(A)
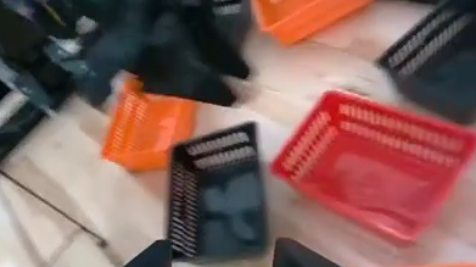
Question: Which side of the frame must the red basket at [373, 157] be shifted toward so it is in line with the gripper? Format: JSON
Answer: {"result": "left"}

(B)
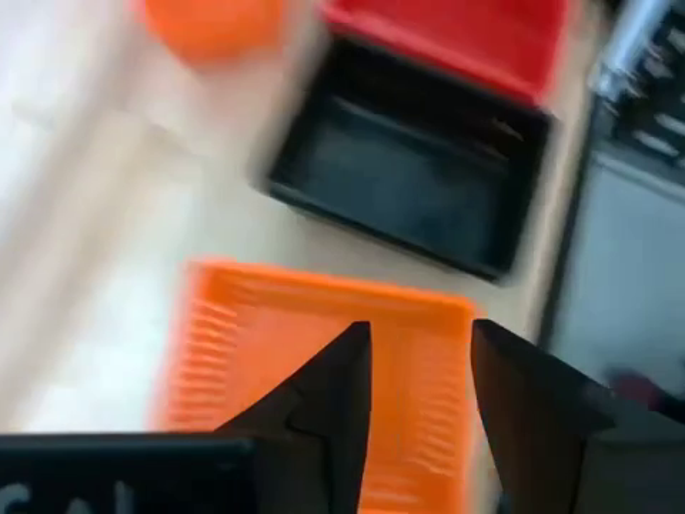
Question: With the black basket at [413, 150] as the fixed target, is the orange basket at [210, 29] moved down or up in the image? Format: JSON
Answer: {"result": "down"}

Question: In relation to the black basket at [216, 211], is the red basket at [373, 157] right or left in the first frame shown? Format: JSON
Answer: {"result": "right"}

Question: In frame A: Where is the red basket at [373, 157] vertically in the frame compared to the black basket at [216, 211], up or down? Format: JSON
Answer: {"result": "up"}

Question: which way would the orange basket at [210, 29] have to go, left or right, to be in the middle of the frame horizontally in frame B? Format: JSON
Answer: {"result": "right"}

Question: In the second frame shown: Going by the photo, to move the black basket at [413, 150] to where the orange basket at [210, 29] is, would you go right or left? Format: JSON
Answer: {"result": "left"}

